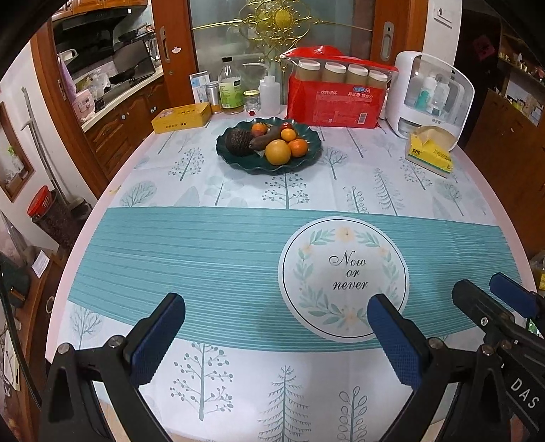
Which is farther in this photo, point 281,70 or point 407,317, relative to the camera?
point 281,70

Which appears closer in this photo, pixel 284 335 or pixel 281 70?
pixel 284 335

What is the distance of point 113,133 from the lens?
1106 millimetres

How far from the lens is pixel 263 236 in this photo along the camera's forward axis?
0.332 metres

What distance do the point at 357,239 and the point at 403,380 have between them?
28.1 cm

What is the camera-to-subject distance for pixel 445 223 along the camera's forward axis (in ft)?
1.123

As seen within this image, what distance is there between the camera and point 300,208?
14.50 inches

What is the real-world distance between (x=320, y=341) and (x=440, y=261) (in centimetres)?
25.4

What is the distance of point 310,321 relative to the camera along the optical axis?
24.9 centimetres

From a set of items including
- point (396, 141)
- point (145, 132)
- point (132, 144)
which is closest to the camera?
point (396, 141)

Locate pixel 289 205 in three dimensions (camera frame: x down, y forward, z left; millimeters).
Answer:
(-27, 373, -29)

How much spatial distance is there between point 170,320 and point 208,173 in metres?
0.386

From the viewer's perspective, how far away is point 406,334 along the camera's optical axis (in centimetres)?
6.6

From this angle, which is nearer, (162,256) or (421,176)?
(162,256)

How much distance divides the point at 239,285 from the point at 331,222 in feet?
0.580

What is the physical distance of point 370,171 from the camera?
1.427 ft

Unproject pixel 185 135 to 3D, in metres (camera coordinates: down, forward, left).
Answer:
(-0.249, 0.560, 0.250)

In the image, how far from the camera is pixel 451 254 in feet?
0.976

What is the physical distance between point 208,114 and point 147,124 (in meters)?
1.334

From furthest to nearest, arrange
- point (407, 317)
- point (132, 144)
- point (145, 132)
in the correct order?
point (145, 132), point (132, 144), point (407, 317)

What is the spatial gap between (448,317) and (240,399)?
12.55 inches

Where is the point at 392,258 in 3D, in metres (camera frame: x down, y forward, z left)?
(0.056, 0.301, -0.188)

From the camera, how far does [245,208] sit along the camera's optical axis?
370 millimetres
